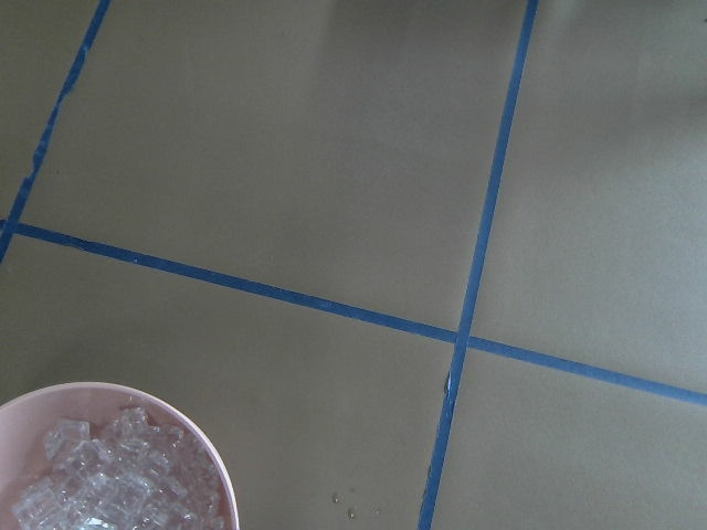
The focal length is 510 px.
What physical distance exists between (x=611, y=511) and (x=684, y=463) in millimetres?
77

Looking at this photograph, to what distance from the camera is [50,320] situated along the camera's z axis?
1.398 ft

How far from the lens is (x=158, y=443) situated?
377 millimetres

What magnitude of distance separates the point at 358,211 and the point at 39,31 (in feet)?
1.14

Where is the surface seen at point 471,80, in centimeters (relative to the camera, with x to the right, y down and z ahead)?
(11.2, -17.6, 49.1)

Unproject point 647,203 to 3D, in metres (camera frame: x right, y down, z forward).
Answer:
(0.272, -0.055, 0.474)

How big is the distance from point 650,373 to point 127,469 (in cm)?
42.9

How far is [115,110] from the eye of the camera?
46.7 cm

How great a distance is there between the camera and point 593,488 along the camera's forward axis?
0.42m

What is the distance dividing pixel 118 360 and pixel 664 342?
0.47m

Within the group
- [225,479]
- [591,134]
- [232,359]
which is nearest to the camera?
[225,479]

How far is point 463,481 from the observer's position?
41.6 centimetres

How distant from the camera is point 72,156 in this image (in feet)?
1.50

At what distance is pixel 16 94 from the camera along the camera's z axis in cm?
46.6

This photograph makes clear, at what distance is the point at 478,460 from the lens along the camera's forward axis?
1.379 ft

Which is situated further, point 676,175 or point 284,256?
point 676,175

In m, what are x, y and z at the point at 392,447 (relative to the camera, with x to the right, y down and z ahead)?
(0.031, 0.151, 0.419)

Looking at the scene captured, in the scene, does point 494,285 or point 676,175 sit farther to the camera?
point 676,175

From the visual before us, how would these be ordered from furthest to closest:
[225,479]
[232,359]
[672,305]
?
[672,305], [232,359], [225,479]

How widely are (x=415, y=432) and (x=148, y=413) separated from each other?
0.688ft

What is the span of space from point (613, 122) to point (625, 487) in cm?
33.0

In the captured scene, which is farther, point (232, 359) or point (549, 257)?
point (549, 257)

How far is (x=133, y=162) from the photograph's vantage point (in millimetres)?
458
